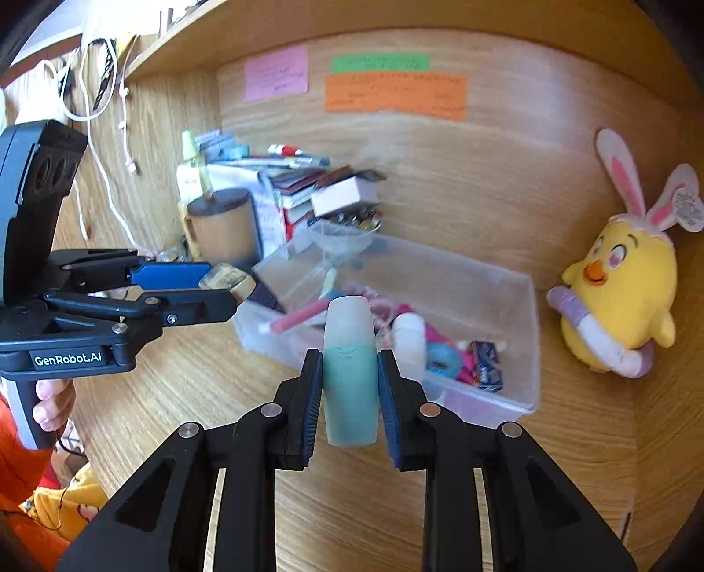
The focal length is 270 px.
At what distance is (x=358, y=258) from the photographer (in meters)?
0.33

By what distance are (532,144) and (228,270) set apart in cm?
35.6

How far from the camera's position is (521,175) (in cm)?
27.1

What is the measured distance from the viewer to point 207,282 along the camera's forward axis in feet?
0.52

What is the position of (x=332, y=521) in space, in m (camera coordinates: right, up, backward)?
(-0.010, -0.160, -0.139)

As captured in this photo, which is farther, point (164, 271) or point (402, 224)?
point (402, 224)

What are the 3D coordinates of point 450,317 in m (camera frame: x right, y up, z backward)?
(0.120, -0.029, -0.299)

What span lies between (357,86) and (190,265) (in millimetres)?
332

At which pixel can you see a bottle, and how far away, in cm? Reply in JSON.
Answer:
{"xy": [351, 374], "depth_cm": 11.1}

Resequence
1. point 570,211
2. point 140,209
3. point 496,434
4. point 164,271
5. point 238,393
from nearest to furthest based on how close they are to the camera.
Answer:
point 496,434 < point 164,271 < point 238,393 < point 570,211 < point 140,209

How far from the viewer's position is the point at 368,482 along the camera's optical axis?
0.538 ft

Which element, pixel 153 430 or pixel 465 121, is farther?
pixel 465 121

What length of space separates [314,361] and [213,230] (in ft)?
0.90

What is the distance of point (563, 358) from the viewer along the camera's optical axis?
236mm

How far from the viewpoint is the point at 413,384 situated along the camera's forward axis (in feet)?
0.30

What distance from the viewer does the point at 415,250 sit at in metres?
0.28

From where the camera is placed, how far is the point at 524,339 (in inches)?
7.73

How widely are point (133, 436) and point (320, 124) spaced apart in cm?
47.5
